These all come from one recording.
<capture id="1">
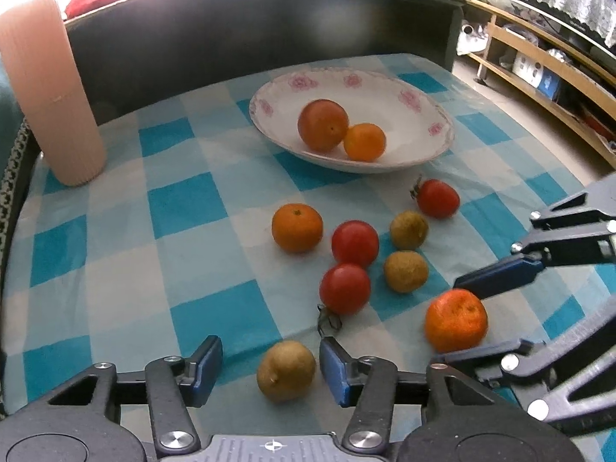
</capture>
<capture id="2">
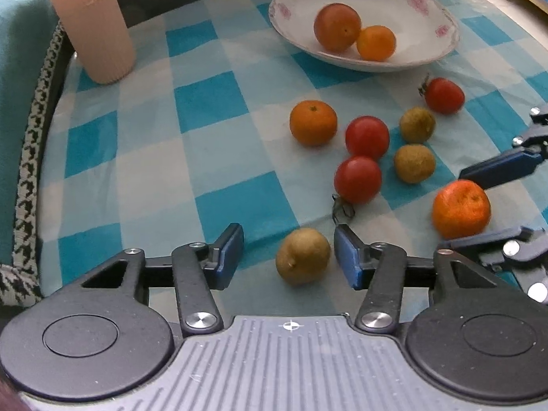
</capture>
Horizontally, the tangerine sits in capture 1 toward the right.
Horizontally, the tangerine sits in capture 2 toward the right.
